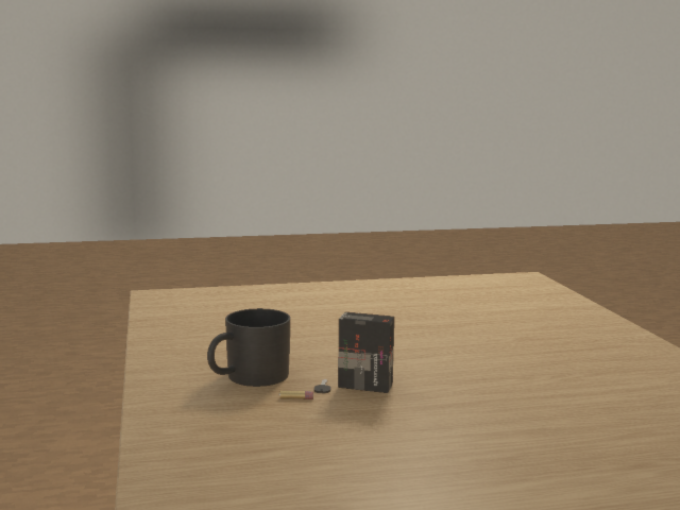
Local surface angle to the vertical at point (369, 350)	0 degrees
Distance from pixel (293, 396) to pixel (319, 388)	0.047 meters
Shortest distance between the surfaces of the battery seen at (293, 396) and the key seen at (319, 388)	0.016 meters
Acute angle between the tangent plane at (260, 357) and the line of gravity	2 degrees
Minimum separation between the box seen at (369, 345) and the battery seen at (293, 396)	0.047 meters
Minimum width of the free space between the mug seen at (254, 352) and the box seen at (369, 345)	0.074 meters
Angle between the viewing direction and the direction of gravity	77 degrees
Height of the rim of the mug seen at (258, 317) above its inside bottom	0.083 meters
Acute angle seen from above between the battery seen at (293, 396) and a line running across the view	1 degree
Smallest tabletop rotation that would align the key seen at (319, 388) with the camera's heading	6 degrees
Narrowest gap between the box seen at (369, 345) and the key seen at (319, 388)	0.010 meters
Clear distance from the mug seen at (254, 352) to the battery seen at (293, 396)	0.043 meters
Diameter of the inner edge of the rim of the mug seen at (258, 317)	0.086 meters
